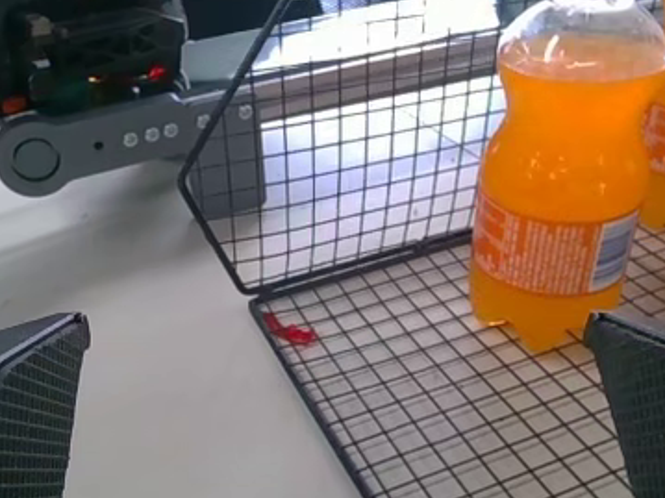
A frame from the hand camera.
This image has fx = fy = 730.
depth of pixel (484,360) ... 31.5 cm
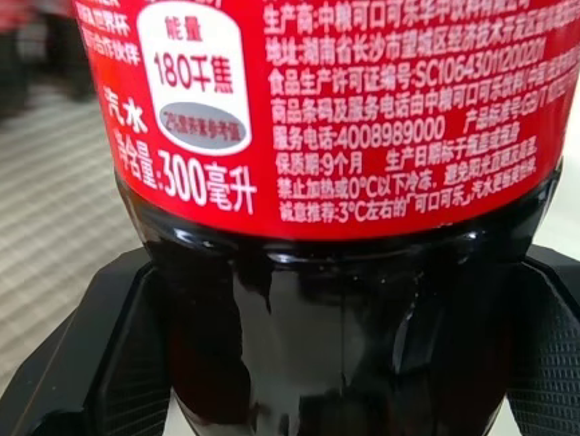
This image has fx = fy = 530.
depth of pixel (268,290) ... 6.2 cm
